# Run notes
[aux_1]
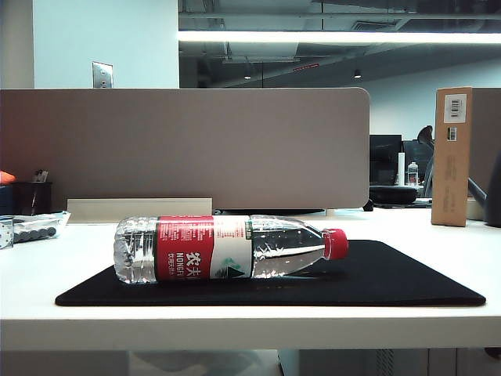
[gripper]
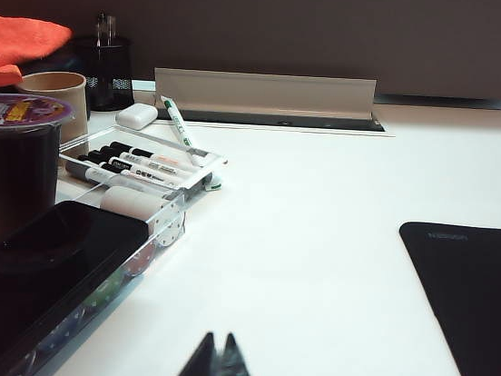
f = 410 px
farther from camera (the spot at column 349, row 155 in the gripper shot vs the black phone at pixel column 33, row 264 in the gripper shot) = the spot at column 349, row 155 in the gripper shot
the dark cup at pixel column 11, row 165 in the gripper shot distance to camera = 31.4 centimeters
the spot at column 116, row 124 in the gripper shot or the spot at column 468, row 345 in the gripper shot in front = the spot at column 468, row 345 in the gripper shot
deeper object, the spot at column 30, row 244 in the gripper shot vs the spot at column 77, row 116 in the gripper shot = the spot at column 77, row 116 in the gripper shot
